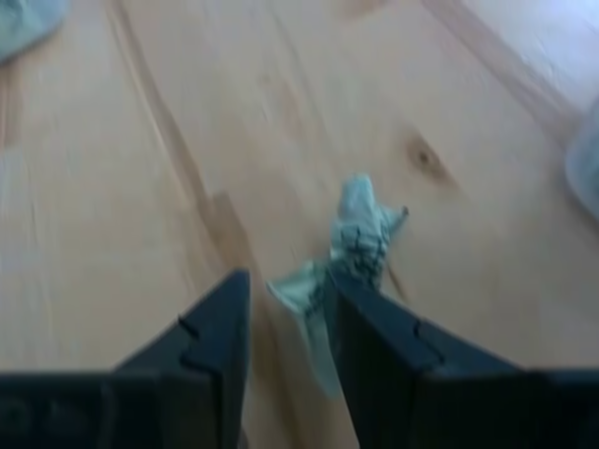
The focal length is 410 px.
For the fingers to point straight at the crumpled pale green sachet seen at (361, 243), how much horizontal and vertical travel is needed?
right by 0.7 inches, then up by 0.5 inches
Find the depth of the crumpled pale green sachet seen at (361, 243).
approx. 4.1 inches
